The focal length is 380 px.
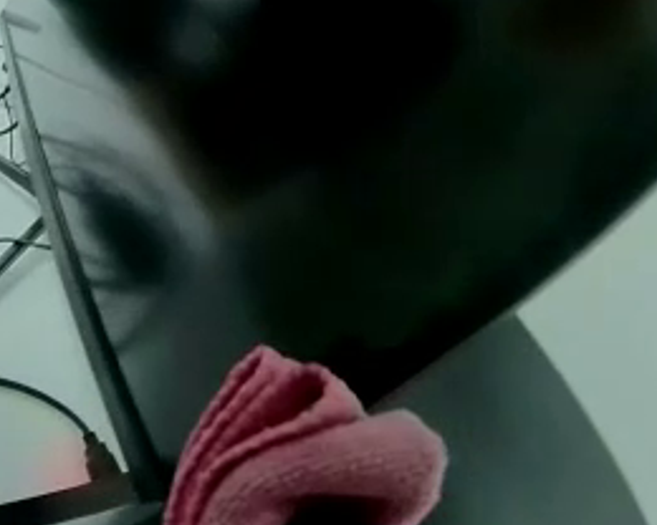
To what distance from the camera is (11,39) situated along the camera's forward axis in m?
0.293

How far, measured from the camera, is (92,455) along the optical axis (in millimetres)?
196

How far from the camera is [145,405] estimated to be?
130mm

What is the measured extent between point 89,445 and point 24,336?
0.328 ft

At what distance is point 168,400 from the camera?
12.6 centimetres

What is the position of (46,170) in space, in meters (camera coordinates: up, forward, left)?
(0.064, 0.193, 0.168)

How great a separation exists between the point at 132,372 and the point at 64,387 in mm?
142

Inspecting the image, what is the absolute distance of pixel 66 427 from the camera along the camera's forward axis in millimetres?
199

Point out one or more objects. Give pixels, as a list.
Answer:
- glossy screen [403, 66]
- cloth [276, 455]

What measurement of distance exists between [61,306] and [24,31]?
0.935 ft

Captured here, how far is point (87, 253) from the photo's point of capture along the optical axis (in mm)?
161

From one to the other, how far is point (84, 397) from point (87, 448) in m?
0.041

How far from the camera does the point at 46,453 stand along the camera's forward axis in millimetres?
175

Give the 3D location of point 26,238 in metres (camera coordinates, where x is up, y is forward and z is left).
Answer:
(0.030, 0.265, 0.257)

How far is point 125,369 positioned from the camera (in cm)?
13.7
